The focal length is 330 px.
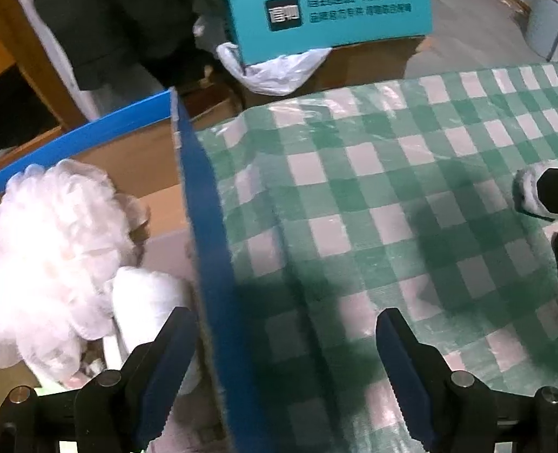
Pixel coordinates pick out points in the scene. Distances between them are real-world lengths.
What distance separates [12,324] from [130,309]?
0.104 meters

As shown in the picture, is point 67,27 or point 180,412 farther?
point 67,27

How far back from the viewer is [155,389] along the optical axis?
0.246 ft

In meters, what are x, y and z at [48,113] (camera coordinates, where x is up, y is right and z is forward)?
(0.279, -0.570, 0.638)

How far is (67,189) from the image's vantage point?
20.7cm

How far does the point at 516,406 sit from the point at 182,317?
106 mm

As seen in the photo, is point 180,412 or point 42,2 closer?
point 180,412

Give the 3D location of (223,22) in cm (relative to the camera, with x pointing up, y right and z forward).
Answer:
(35.1, -9.7, 48.9)

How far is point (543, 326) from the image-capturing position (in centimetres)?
21.4

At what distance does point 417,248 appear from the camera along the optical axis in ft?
0.863

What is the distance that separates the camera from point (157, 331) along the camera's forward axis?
16.8 centimetres

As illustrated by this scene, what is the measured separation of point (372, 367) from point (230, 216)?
0.174 metres

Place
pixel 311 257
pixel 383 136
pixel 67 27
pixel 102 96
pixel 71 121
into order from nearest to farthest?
pixel 311 257 → pixel 383 136 → pixel 67 27 → pixel 102 96 → pixel 71 121

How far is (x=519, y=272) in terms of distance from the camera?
24.4 centimetres

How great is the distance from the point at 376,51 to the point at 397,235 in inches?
15.83

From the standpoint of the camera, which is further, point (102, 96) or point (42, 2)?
point (102, 96)

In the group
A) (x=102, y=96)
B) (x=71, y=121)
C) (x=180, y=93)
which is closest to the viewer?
(x=102, y=96)

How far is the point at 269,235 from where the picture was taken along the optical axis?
269 mm

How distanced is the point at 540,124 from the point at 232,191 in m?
0.390

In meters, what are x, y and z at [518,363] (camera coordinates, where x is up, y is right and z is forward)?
(-0.114, 0.197, 0.203)

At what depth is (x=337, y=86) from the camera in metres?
0.561

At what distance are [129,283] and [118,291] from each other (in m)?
0.010

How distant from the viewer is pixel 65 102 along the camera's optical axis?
60.8 cm
